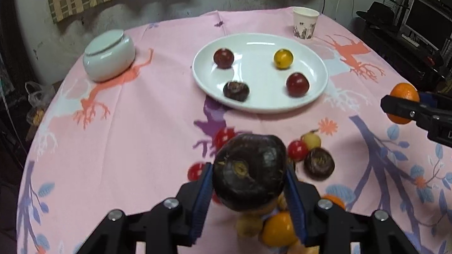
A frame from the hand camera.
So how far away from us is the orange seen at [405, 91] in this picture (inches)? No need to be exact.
It's roughly 6 inches from the lens.

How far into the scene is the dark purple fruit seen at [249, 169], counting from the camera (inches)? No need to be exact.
I'd estimate 4 inches.

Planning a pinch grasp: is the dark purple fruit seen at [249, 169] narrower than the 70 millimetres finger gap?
yes

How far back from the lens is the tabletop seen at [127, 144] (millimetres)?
Depth: 252 millimetres.

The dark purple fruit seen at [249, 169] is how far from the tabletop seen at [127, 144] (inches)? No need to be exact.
Roughly 9 inches.

